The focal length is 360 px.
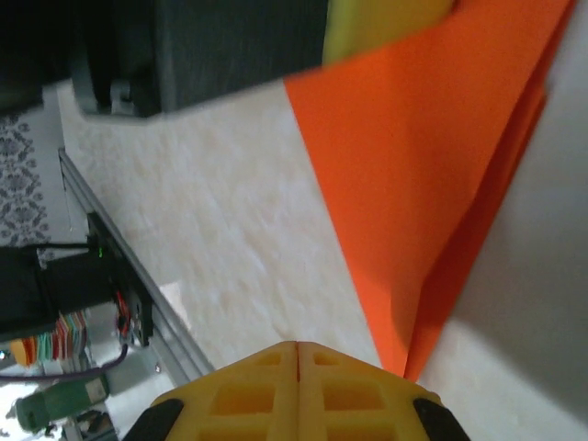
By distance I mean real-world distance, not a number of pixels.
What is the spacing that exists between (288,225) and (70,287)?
0.313m

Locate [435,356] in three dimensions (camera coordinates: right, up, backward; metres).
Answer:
(0.043, -0.040, -0.108)

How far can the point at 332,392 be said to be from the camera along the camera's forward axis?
0.071 meters

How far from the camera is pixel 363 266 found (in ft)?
0.402

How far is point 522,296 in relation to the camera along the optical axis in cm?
8.6

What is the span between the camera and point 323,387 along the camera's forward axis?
70mm

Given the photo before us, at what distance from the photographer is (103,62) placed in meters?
0.077

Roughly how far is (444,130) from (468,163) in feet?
0.035

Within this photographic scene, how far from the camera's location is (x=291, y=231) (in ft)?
0.495

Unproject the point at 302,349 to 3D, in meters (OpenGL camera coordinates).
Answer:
(0.002, -0.029, -0.084)

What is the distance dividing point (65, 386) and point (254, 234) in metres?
0.696

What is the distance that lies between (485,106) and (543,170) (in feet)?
0.063

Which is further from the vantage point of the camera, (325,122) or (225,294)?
(225,294)

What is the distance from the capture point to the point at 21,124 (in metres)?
0.553

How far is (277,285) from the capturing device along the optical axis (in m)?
0.168

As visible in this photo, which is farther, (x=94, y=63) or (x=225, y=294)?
(x=225, y=294)

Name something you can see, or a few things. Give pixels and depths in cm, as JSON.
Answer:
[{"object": "paper plane", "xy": [432, 165], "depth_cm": 9.6}, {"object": "table", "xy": [211, 230], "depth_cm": 20.8}]

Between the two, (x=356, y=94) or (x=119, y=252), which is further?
(x=119, y=252)
